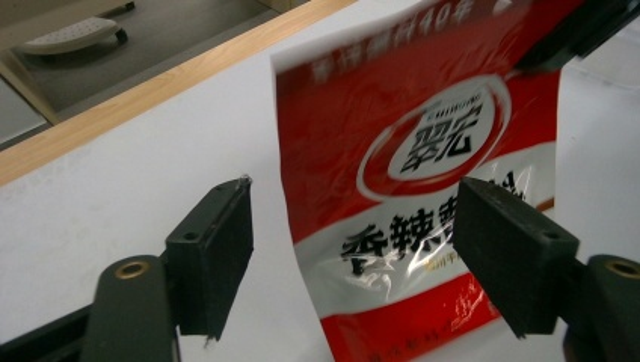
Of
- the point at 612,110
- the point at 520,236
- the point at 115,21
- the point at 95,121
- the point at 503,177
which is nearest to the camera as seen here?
the point at 520,236

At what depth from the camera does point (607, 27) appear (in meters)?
0.131

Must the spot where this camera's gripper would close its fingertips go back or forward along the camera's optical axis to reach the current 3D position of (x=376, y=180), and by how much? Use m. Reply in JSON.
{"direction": "forward", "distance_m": 0.043}

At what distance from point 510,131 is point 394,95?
0.253ft

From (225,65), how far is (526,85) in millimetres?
388

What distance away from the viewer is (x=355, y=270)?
6.92 inches

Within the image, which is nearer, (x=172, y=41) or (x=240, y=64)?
(x=240, y=64)

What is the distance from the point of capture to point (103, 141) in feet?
1.143

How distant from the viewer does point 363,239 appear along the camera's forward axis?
0.563 feet

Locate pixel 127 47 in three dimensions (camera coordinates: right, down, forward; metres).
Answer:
(-0.934, -0.648, 1.573)

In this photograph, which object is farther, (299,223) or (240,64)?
(240,64)

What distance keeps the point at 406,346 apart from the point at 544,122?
0.485 ft

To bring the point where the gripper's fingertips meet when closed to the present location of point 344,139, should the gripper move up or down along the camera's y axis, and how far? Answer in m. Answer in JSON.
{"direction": "up", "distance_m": 0.025}

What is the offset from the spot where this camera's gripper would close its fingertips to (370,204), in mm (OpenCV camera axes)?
(15, 4, 49)

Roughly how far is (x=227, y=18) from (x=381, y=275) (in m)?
1.826

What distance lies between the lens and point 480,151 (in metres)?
0.170

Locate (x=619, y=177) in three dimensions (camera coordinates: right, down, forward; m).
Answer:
(0.263, -0.004, 0.286)

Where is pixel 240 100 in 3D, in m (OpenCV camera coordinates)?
(-0.091, -0.093, 0.375)

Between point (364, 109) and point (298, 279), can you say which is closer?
point (364, 109)

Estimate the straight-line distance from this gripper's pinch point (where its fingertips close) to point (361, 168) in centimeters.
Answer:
3.9

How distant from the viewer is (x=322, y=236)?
6.39 inches

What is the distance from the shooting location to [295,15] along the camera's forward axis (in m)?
0.518

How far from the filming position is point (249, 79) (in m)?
0.397

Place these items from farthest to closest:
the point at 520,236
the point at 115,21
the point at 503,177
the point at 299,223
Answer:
the point at 115,21, the point at 503,177, the point at 299,223, the point at 520,236

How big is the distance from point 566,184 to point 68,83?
1804 mm

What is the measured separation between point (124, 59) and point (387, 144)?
174.9 cm

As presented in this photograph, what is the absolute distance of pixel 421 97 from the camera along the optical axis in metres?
0.140
